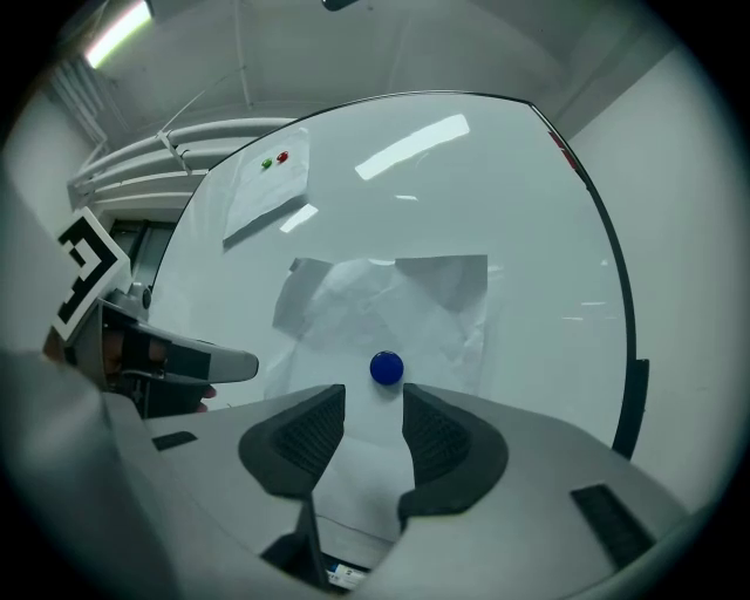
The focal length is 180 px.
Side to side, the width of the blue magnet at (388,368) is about 2.9 centimeters.
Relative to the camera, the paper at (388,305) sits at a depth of 16.4 centimeters.
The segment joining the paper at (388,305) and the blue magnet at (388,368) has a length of 5.7 centimeters.
